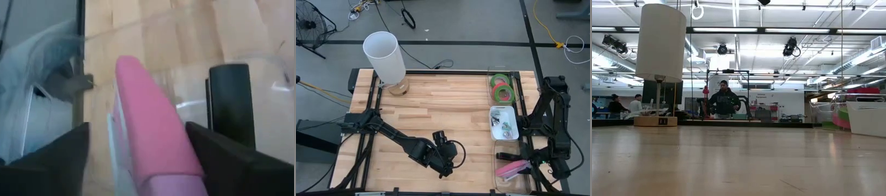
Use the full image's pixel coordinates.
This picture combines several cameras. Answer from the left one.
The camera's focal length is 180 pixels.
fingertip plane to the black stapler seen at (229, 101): 22 mm
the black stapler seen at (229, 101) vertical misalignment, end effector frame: up 10 mm
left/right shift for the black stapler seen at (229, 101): right 67 mm
